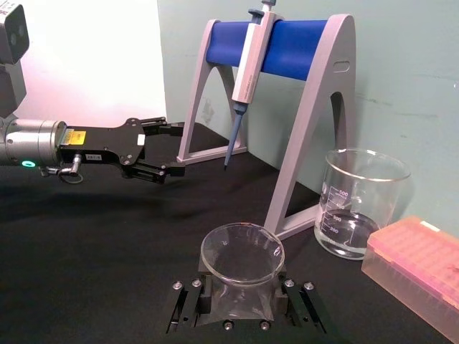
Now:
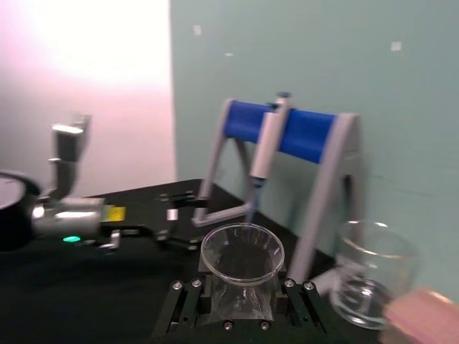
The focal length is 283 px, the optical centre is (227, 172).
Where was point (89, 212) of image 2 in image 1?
[43, 133]
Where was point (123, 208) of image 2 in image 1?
[84, 132]
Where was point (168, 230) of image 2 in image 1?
[135, 154]
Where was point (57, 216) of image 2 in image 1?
[7, 137]
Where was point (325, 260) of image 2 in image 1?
[310, 196]
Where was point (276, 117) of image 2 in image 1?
[259, 29]
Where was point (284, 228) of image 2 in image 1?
[271, 167]
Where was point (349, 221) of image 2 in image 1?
[338, 150]
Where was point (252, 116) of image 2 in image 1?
[235, 36]
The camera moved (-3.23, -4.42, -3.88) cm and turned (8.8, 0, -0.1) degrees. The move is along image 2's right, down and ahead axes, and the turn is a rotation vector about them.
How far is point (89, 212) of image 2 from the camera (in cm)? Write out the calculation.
Same point in image 1: (43, 133)
Lens distortion: small
Without the rotation = (43, 133) rotated by (-8.8, 0, 0.1) degrees = (45, 176)
Disparity in x = 45 - 89 = -44 px
Pixels from centre = 45 - 227 = -182 px
Depth = (focal length * move right - pixels from centre * move ahead) / disparity = (283 * (-3.23) - (-182) * (-3.88)) / (-44) = (-914.09 - 706.16) / (-44) = -1620.25 / (-44) = 36.8 cm
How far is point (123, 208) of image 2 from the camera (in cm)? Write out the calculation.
Same point in image 1: (84, 132)
Lens distortion: small
Without the rotation = (84, 132) rotated by (-8.8, 0, 0.1) degrees = (85, 175)
Disparity in x = 85 - 123 = -38 px
Pixels from centre = 85 - 227 = -142 px
Depth = (focal length * move right - pixels from centre * move ahead) / disparity = (283 * (-3.23) - (-142) * (-3.88)) / (-38) = (-914.09 - 550.96) / (-38) = -1465.05 / (-38) = 38.6 cm
